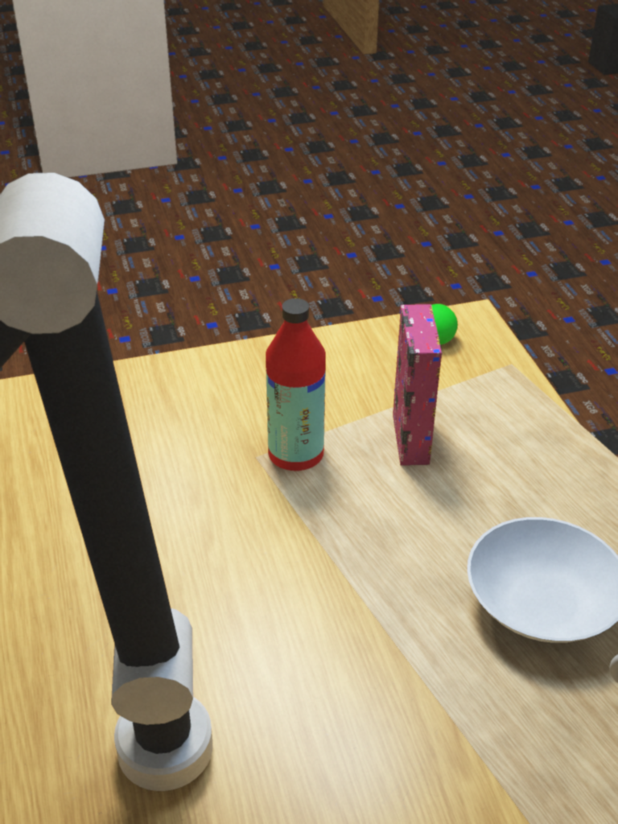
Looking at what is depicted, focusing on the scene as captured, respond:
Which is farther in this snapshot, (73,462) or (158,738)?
(158,738)

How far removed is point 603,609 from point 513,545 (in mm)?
119

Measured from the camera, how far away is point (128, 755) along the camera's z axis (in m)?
0.949

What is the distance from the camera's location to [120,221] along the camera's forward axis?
3.139 metres

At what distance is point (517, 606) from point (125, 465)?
0.549 meters

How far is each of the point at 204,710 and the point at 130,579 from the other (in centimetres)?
24.9

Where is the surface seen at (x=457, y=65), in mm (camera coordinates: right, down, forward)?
(571, -1333, 4046)

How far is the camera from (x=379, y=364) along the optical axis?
144.6 cm

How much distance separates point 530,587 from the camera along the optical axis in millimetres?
1140

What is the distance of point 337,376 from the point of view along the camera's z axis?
142.5cm

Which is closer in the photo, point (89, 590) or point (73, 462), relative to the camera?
point (73, 462)

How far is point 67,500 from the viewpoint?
1.243m

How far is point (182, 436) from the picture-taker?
4.364ft

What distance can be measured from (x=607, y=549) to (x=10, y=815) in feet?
2.149

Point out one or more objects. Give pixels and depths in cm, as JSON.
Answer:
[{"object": "box", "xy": [416, 384], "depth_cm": 120.7}, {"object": "bowl", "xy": [545, 579], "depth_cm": 114.8}]

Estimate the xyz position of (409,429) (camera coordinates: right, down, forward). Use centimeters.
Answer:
(12.0, 2.1, 125.2)

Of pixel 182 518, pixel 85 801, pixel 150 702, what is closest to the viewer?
pixel 150 702

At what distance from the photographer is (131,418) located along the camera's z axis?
135.5 centimetres
